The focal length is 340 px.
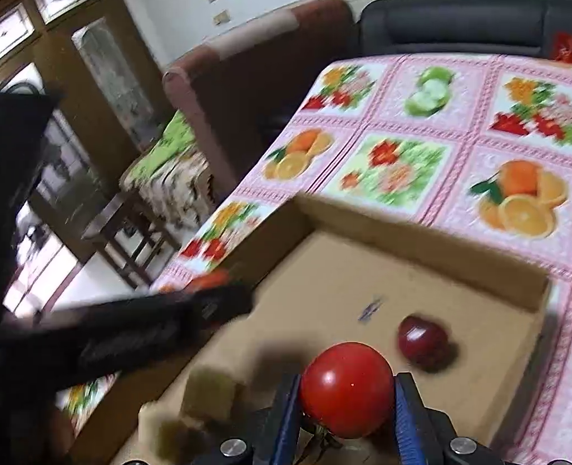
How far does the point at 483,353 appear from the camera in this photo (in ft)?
0.512

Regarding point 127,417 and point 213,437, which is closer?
point 213,437

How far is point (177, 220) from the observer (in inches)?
81.08

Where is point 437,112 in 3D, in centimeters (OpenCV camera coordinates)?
(15.1, -13.3, 32.0)

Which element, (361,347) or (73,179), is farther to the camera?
(73,179)

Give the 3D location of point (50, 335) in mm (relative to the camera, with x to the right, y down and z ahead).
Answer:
(-64, 23, 72)

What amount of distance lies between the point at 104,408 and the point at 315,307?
17.6 cm

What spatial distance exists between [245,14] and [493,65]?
2189mm

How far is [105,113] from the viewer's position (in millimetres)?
2578

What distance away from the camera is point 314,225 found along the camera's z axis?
0.948 feet

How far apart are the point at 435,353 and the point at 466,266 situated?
0.060 metres

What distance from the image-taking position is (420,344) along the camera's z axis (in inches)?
6.23

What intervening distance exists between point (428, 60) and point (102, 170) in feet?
9.744

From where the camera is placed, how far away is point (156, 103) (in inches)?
116.07

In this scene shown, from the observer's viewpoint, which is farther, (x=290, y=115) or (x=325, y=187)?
(x=290, y=115)

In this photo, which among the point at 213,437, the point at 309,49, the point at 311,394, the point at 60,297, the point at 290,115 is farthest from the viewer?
the point at 60,297

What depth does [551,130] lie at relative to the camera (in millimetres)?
240

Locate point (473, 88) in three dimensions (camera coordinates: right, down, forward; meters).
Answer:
(0.191, -0.165, 0.307)

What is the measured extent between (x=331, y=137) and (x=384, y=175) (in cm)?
10.2

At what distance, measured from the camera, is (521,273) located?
0.496ft

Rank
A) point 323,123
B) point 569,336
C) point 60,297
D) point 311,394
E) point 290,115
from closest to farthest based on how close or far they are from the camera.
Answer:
point 311,394 → point 569,336 → point 323,123 → point 290,115 → point 60,297

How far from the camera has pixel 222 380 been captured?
19.2cm
